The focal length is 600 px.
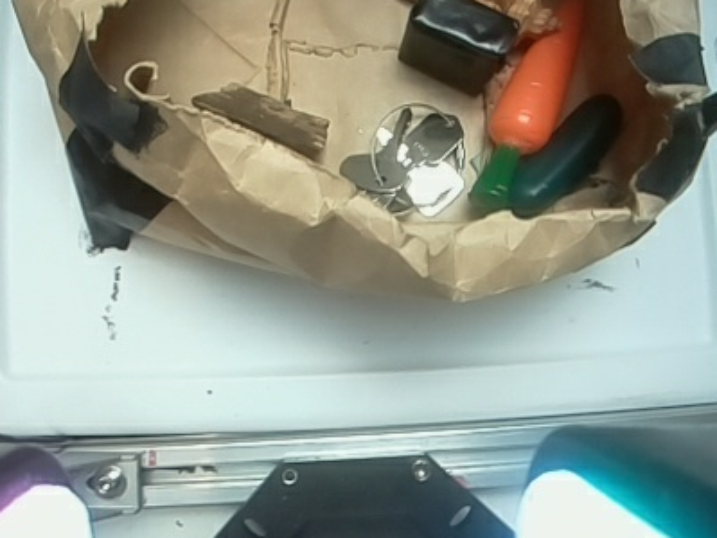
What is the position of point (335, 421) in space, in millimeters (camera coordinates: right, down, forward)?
(-11, 75, 290)

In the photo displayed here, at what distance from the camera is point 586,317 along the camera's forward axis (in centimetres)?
30.7

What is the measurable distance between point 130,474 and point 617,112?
0.907 ft

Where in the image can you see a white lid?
(333, 337)

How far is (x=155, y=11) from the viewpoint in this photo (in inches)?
11.58

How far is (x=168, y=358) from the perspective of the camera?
285mm

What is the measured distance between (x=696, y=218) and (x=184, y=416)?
0.280m

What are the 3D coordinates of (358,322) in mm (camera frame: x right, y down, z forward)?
(0, 27, 296)

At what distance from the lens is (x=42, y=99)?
290 millimetres

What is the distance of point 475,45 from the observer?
0.884 feet

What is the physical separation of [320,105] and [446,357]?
0.461 ft

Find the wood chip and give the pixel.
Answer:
(261, 117)

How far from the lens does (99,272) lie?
28.5cm

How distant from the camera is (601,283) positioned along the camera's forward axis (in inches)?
12.20

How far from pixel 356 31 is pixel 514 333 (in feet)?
0.565

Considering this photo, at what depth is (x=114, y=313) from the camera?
0.284 meters
